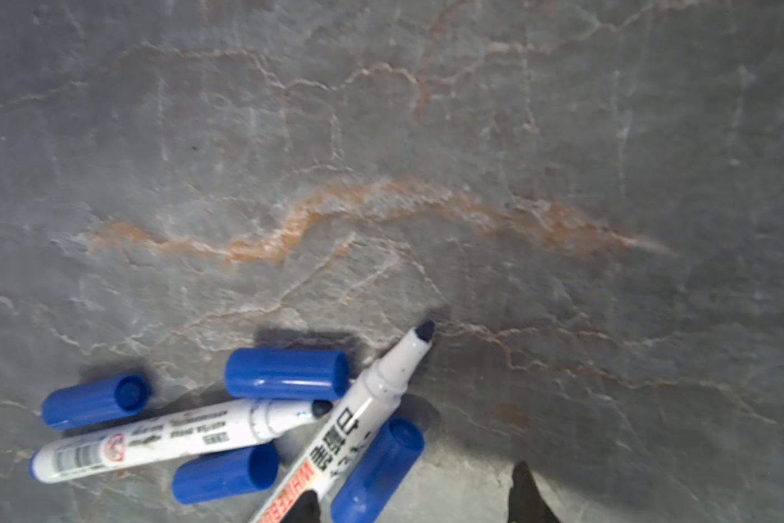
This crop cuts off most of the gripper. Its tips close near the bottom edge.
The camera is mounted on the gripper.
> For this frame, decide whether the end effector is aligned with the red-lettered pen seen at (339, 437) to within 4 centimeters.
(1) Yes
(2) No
1
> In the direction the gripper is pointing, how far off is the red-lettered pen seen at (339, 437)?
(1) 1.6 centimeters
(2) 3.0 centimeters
1
